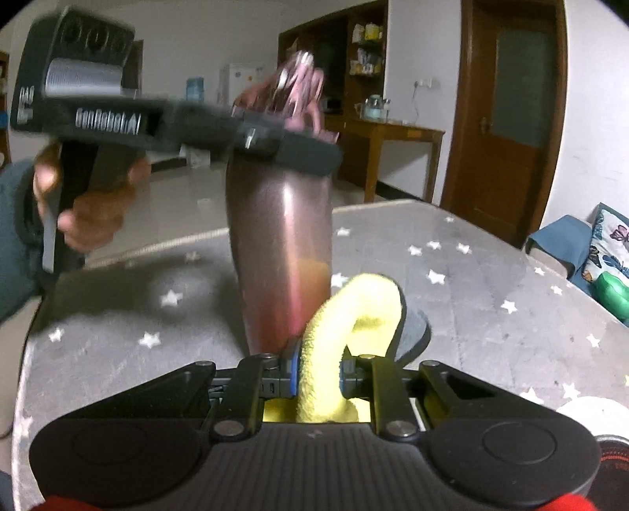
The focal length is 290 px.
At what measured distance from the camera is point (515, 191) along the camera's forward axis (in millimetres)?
2117

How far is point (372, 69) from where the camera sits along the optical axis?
9.356 ft

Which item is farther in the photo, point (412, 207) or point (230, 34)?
point (230, 34)

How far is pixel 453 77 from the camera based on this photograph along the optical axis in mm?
1979

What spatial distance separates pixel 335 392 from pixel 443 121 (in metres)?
2.880

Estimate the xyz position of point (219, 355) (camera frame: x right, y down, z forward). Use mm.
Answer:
(-79, 62, 233)

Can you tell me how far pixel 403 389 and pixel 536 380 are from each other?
0.759ft

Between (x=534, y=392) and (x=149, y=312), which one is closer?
(x=534, y=392)

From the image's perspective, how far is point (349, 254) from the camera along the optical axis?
0.380 meters

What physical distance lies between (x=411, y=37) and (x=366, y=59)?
0.887 m

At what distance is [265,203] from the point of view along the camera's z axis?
135 mm

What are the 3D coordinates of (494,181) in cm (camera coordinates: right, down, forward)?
(167.0, -92.7, 228.3)

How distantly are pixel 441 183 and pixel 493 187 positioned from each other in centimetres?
52.4

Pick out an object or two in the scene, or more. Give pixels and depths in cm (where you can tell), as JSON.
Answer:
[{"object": "folded yellow cloth", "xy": [346, 318]}, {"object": "wooden side table", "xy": [372, 157], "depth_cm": 181.0}]

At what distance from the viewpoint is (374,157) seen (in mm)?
1813

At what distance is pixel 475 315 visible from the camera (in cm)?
28.5

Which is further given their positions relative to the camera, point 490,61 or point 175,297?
point 490,61

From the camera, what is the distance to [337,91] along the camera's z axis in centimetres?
353.5
